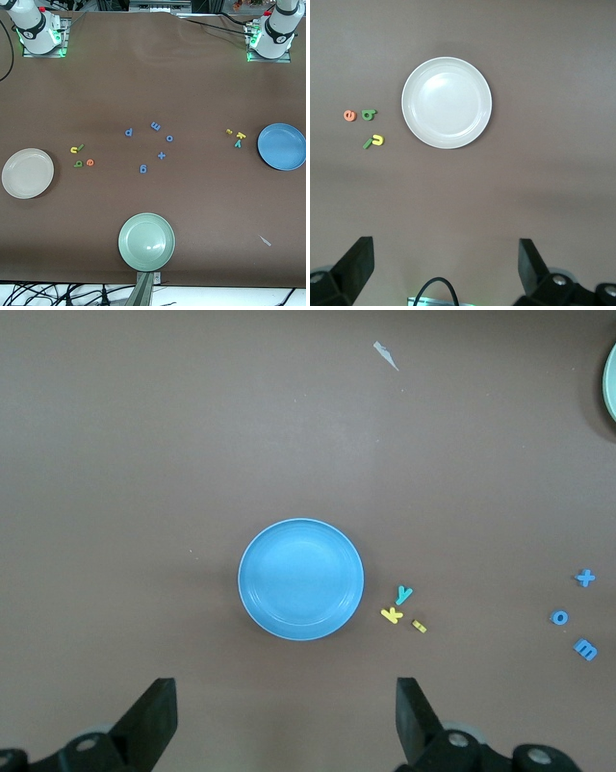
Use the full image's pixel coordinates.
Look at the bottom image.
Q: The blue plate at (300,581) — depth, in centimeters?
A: 60.8
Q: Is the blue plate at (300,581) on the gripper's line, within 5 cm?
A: yes
